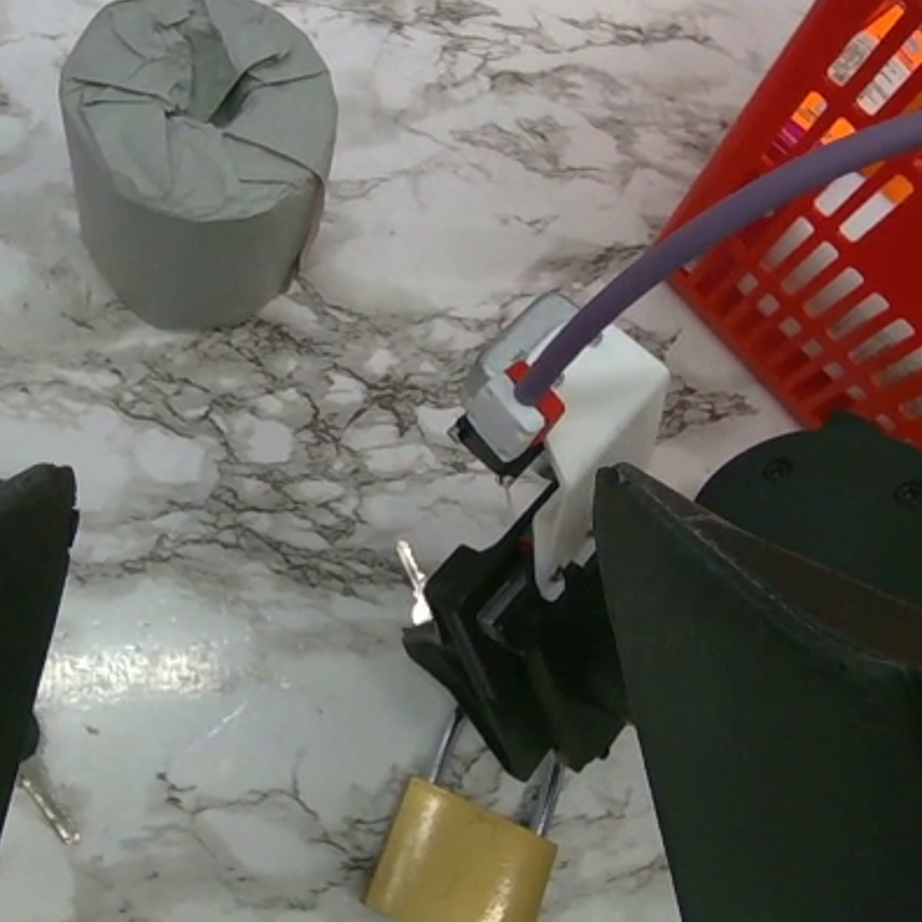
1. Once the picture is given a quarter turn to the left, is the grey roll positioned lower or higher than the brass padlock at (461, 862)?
lower
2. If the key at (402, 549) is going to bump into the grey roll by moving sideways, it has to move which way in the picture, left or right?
left
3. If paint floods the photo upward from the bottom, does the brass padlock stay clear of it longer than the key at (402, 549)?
no
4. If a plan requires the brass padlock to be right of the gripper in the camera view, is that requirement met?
yes
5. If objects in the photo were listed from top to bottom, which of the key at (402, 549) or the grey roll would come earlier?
the grey roll
